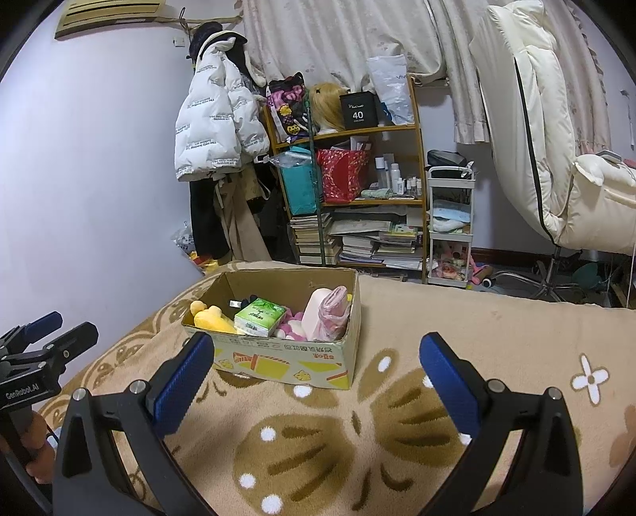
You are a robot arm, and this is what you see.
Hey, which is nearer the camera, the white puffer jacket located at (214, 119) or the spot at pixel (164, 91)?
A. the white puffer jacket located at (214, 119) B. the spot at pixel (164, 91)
A
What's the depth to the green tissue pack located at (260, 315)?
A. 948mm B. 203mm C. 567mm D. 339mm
D
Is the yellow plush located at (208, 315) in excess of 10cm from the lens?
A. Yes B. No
A
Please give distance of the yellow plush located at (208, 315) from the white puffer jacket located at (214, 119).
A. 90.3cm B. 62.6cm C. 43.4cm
A
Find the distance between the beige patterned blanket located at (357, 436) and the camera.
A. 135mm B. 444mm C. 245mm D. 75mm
C
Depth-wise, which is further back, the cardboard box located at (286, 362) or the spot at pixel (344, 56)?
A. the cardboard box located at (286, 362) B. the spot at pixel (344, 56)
B
